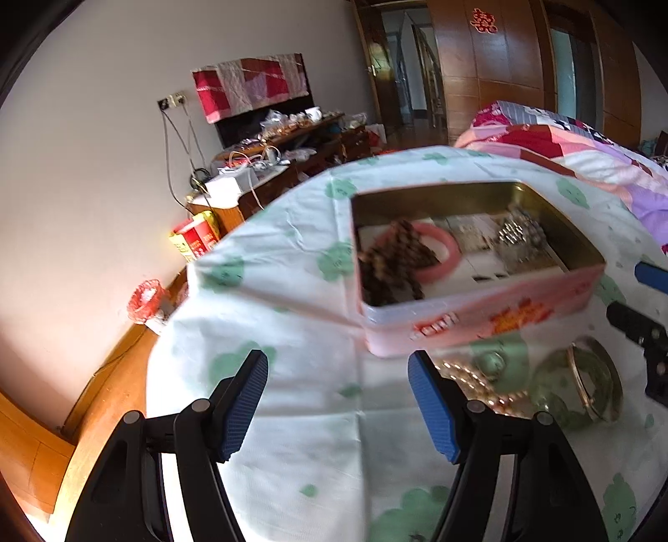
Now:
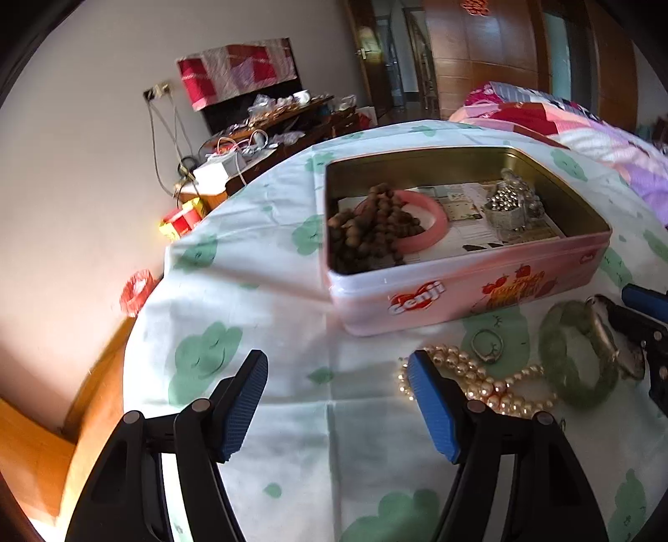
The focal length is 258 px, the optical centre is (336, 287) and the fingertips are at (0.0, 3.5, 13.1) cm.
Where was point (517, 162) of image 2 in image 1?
[524, 196]
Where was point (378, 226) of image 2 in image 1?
[400, 259]
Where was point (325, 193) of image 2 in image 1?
[351, 225]
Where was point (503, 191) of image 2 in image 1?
[510, 225]
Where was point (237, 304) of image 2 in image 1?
[269, 326]
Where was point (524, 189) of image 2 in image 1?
[529, 222]
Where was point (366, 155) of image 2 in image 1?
[388, 188]
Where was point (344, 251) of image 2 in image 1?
[372, 283]
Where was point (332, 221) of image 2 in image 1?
[362, 256]
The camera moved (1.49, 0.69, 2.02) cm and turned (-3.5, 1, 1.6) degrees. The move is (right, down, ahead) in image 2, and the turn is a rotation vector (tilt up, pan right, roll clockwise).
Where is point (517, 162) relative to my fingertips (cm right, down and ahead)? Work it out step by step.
Match in image 1: (524, 196)
Lens distortion: too large to triangulate
Depth by eye ≈ 18.6 cm
Right of the camera ≈ 18.0 cm
Down from the camera ≈ -12.4 cm
From the fingertips = (right, down, depth) − fingertips = (18.0, -12.4, 18.6) − (0.0, 3.5, 13.1) = (18.0, -15.9, 5.5) cm
If I closed now, would that point be between the fingertips? no
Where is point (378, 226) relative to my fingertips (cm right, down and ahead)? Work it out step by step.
Match in image 1: (400, 259)
Lens distortion: small
With the camera's turn undone = (400, 259) rotated by (3.5, -1, -1.6) degrees = (395, 241)
Shift in x = 395 − 378 = 17 px
Pixels from centre = 395 − 336 = 59 px
Depth = (focal length × move right − pixels from centre × move ahead) ÷ shift = (258 × 1.49 − 59 × 2.02) ÷ 17 = (384.42 − 119.18) ÷ 17 = 265.24 ÷ 17 = 15.6 cm
Right of the camera = (x − centre x) × depth ÷ focal length = (378 − 336) × 15.6 ÷ 258 = 2.5 cm
Down from the camera = (y − centre y) × depth ÷ focal length = (226 − 287) × 15.6 ÷ 258 = -3.7 cm
From the fingertips = (right, down, depth) − fingertips = (2.5, -3.7, 15.6) − (0.0, 3.5, 13.1) = (2.5, -7.2, 2.5) cm
If I closed now, would that point be between the fingertips? no
